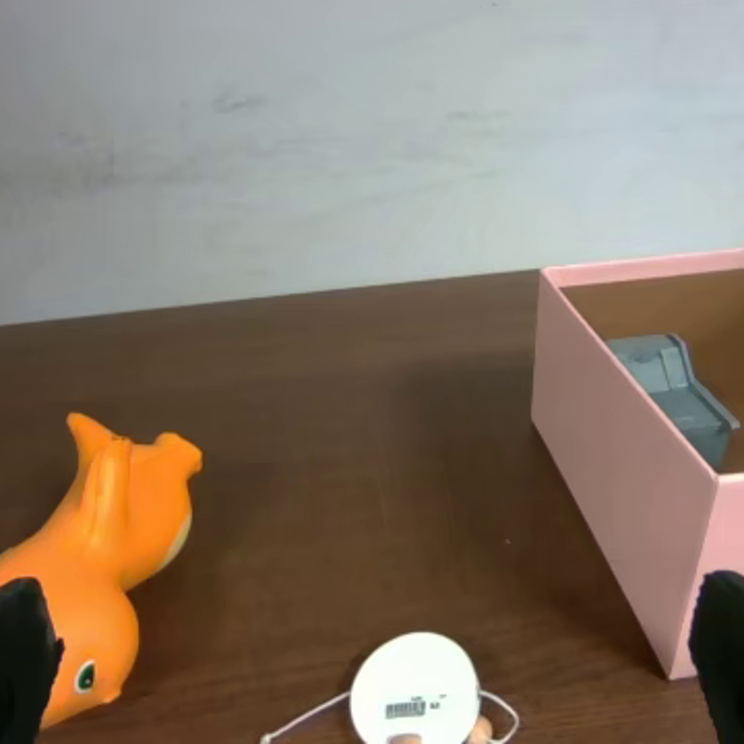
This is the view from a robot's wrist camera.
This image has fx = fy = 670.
Question: Tell me whether the orange toy is left or right of the end effector.
Answer: left

Question: Would the gripper still be short of the orange toy after advancing 30 cm in the direction it points? Return a boolean.
Answer: false

